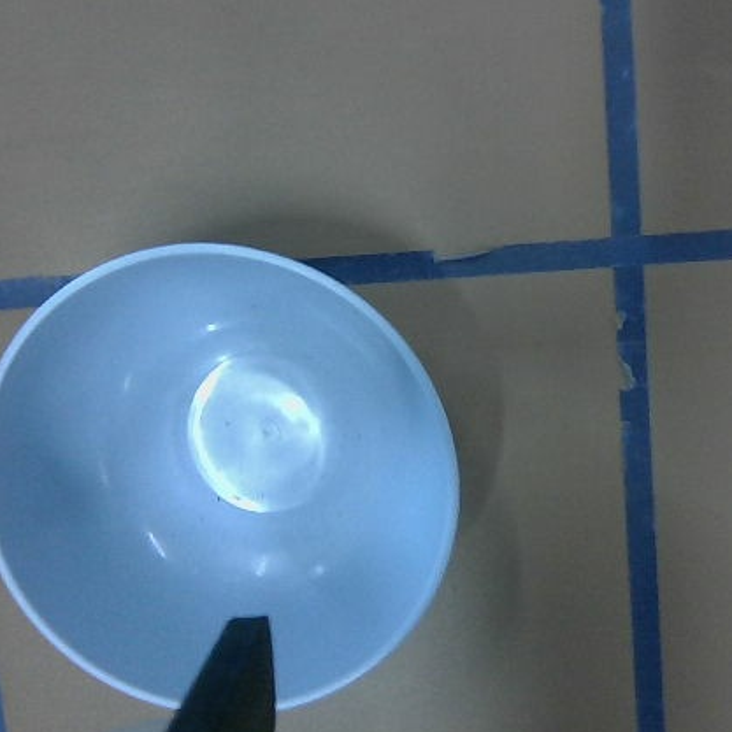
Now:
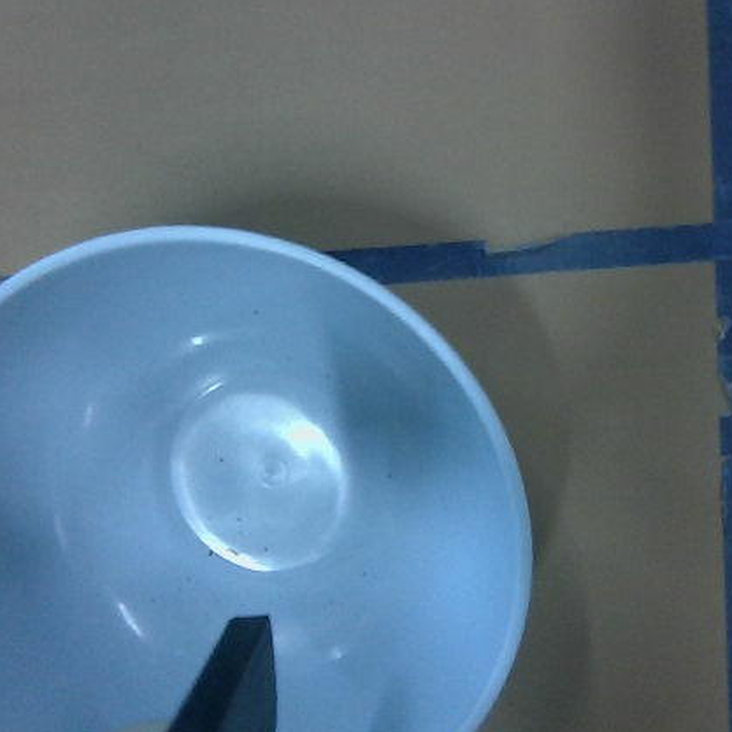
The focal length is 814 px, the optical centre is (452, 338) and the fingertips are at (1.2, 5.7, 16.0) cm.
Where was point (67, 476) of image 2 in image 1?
[108, 436]
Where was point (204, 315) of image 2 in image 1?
[213, 309]
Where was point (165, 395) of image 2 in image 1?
[184, 372]
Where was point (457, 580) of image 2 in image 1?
[409, 515]
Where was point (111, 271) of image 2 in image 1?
[141, 277]
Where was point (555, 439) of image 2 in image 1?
[490, 408]
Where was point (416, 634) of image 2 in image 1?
[378, 557]
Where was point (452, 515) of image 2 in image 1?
[406, 466]
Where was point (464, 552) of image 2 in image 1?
[415, 493]
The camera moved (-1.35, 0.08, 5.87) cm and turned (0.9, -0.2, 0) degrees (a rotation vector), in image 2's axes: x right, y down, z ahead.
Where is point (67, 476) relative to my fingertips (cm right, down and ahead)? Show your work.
In image 1: (108, 436)
Lens distortion: small
With the camera's turn undone = (108, 436) rotated by (-0.9, 0.2, 0) degrees = (111, 449)
Parallax in x = 111 - 67 = 44 px
Pixels from centre = 111 - 452 = -341 px
Depth = (focal length · move right - pixels from centre · move ahead) / parallax = (814 · (-1.35) - (-341) · 5.87) / 44 = (-1098.9 - (-2001.67)) / 44 = 902.77 / 44 = 20.5 cm
Right of the camera = (x - centre x) · depth / focal length = (67 - 452) · 20.5 / 814 = -9.7 cm
Down from the camera = (y - centre y) · depth / focal length = (476 - 338) · 20.5 / 814 = 3.5 cm
From the fingertips = (right, down, depth) - fingertips = (-9.7, 3.5, 20.5) - (1.2, 5.7, 16.0) = (-10.9, -2.2, 4.5) cm
Between the fingers? no
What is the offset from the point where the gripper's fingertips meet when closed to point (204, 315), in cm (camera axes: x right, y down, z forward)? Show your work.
In image 1: (213, 309)
Lens distortion: small, but the point shifts too little to triangulate reliably
Estimated depth ≈ 19.0 cm
Right of the camera = (x - centre x) · depth / focal length = (204 - 452) · 19.0 / 814 = -5.8 cm
Down from the camera = (y - centre y) · depth / focal length = (315 - 338) · 19.0 / 814 = -0.5 cm
From the fingertips = (right, down, depth) - fingertips = (-5.8, -0.5, 19.0) - (1.2, 5.7, 16.0) = (-7.0, -6.2, 3.0) cm
Between the fingers? no
